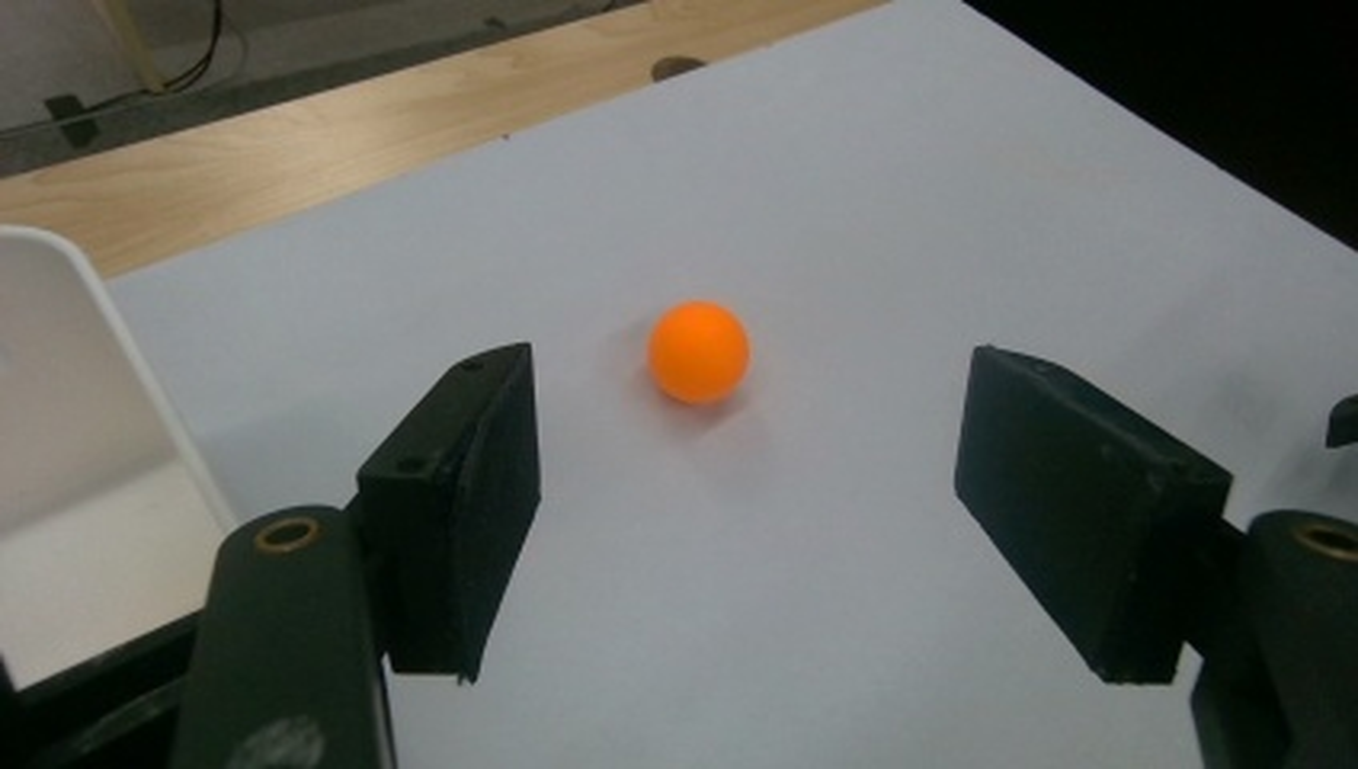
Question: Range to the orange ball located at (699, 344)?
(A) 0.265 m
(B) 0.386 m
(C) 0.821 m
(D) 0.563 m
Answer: (A) 0.265 m

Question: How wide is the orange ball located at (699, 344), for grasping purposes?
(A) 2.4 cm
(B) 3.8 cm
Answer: (B) 3.8 cm

